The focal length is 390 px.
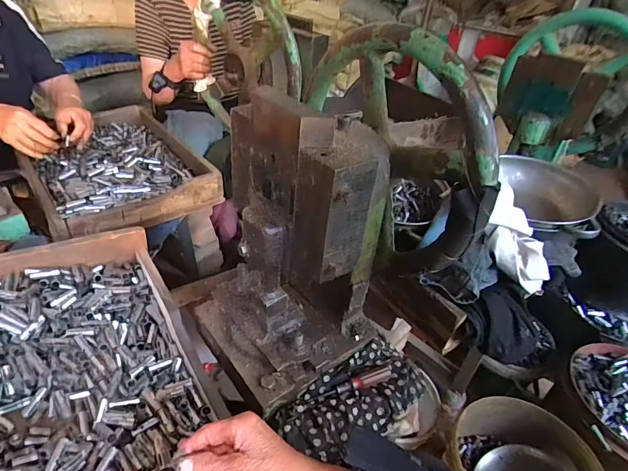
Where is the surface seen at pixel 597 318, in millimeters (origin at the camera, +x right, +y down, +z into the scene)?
(682, 200, 934)

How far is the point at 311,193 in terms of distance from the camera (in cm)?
39.5

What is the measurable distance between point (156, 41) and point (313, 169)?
1.01m

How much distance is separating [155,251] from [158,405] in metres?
0.45

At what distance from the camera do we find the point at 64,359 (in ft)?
1.75

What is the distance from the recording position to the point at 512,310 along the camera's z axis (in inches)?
24.51

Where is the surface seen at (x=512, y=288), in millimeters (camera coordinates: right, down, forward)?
(330, 88, 648)

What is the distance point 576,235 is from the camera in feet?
2.60

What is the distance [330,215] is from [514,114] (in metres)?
0.76

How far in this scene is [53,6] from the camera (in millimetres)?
1293

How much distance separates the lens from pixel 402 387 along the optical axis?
1.840 ft

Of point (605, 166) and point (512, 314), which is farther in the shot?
point (605, 166)

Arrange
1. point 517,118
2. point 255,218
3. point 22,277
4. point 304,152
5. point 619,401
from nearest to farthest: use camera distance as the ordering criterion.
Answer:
point 304,152 → point 255,218 → point 22,277 → point 619,401 → point 517,118

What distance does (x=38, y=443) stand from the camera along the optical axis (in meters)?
0.46

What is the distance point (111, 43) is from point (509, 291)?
1.54 metres

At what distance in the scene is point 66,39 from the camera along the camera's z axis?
134.9 centimetres

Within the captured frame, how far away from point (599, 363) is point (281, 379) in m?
0.76

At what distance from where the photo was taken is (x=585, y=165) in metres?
2.28

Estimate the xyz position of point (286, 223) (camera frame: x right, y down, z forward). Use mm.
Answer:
(-31, -14, 448)

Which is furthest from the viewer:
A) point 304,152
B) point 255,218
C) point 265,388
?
point 265,388

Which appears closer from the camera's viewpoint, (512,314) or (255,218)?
(255,218)

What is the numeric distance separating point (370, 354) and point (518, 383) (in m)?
0.54

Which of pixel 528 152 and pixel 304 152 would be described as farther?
pixel 528 152
